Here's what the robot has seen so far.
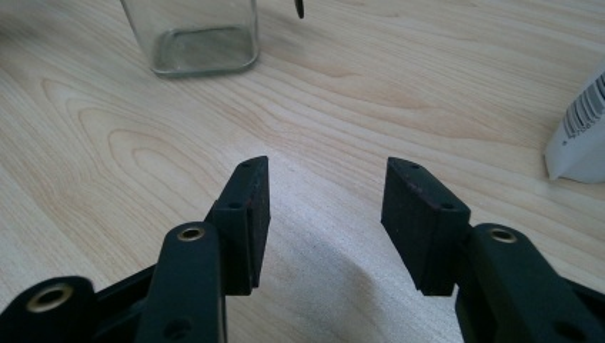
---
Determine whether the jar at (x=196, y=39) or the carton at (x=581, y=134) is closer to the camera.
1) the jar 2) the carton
2
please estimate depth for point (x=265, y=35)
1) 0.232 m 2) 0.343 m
1
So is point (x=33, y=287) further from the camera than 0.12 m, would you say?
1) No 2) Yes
1
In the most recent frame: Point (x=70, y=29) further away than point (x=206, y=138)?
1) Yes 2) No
1
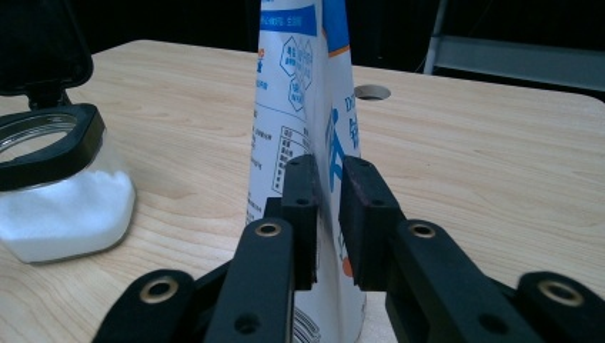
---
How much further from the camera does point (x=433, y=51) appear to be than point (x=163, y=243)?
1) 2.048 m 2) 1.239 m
2
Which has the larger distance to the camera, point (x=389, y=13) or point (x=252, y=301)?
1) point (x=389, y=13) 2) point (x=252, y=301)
1
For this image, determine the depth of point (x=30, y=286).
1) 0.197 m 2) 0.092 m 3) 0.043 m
1
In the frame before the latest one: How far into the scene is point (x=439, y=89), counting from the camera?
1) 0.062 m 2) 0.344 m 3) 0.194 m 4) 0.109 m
3
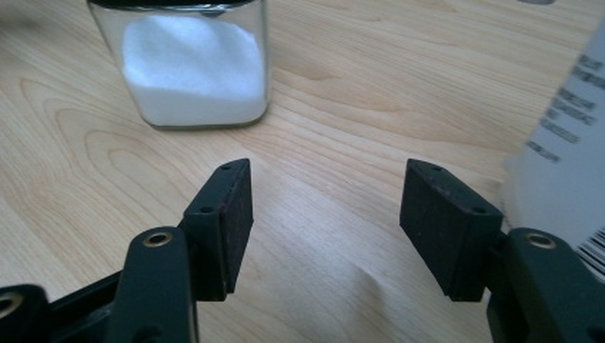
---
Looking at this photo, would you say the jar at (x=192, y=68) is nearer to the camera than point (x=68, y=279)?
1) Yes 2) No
2
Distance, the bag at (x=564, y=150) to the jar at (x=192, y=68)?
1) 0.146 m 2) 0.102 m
1
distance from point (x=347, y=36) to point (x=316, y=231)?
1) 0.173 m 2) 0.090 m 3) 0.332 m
1
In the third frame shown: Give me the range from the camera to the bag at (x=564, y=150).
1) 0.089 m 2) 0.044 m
1
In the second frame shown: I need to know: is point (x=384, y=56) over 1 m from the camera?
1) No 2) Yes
2
